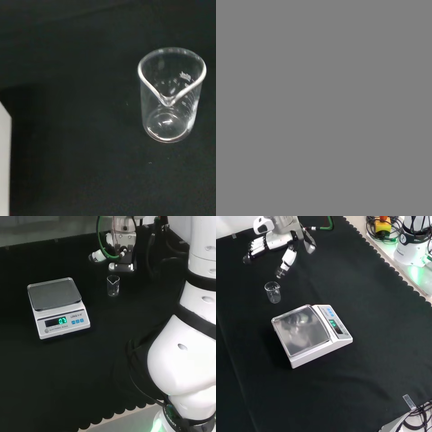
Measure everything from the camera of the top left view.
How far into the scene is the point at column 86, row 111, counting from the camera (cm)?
roughly 30.4 cm

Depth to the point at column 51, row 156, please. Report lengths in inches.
roughly 10.7 in

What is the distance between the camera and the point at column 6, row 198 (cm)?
roughly 23.3 cm

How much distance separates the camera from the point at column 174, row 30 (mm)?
roughly 375 mm

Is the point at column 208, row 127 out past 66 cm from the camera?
no

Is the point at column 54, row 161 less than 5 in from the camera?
no

